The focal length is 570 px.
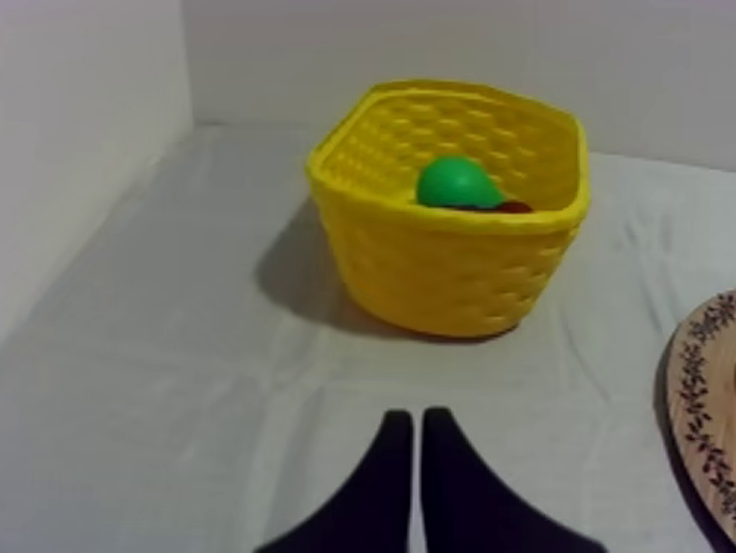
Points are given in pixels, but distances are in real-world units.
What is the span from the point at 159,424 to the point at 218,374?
54mm

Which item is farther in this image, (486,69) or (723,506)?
(486,69)

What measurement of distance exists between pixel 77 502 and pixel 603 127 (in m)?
0.639

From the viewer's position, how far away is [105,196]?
20.65 inches

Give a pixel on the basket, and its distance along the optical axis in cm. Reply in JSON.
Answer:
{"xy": [454, 221], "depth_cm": 31.0}

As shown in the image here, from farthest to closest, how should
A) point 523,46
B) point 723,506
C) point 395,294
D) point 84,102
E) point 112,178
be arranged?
point 523,46
point 112,178
point 84,102
point 395,294
point 723,506

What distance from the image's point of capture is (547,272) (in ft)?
1.154

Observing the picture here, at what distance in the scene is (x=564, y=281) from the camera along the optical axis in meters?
0.439

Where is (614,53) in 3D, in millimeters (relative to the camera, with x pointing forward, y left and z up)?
(566, -277, 255)

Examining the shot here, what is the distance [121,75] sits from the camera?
1.706 feet

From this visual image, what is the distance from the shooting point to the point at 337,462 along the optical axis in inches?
12.13

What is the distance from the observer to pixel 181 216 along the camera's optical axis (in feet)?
1.714

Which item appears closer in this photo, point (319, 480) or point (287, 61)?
point (319, 480)

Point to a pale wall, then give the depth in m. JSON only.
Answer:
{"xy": [41, 177], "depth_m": 0.424}

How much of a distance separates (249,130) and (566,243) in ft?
1.531

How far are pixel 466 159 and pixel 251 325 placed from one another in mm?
229

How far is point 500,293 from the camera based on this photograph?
13.84 inches

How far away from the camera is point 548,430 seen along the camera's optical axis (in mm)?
323

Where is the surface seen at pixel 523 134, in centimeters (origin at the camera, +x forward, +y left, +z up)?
(48.8, -13.9, 12.8)
